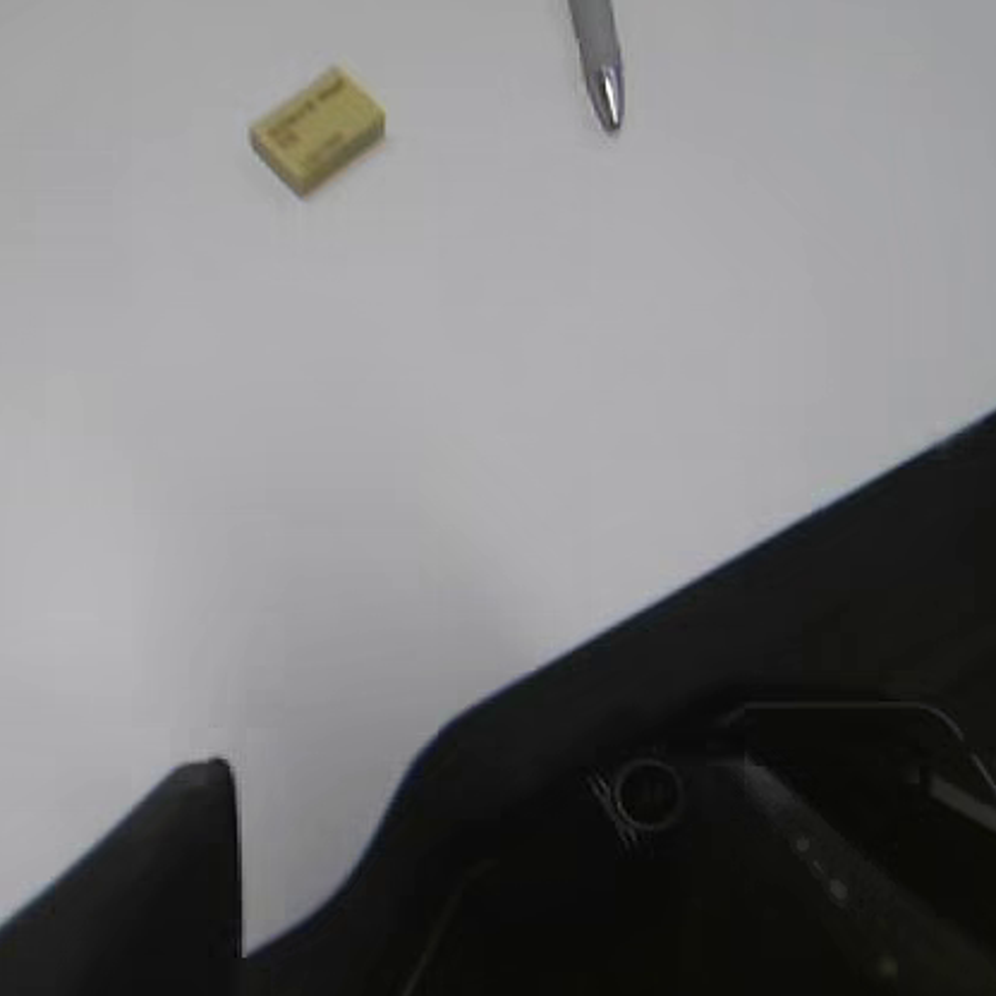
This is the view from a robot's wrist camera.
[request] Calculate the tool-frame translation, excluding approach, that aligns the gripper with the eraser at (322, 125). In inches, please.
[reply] Adjust 1.4 in left and 2.4 in up.
